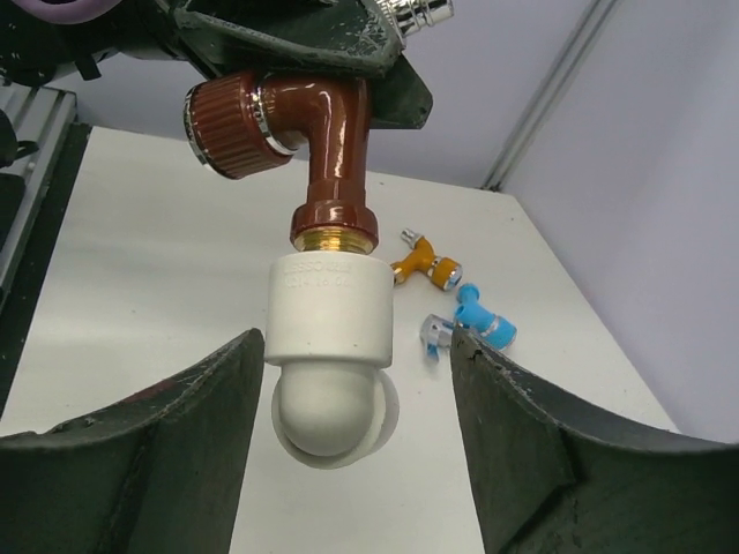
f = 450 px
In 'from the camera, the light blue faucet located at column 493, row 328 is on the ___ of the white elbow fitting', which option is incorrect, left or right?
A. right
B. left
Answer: B. left
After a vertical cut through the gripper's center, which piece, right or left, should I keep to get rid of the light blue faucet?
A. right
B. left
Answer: B. left
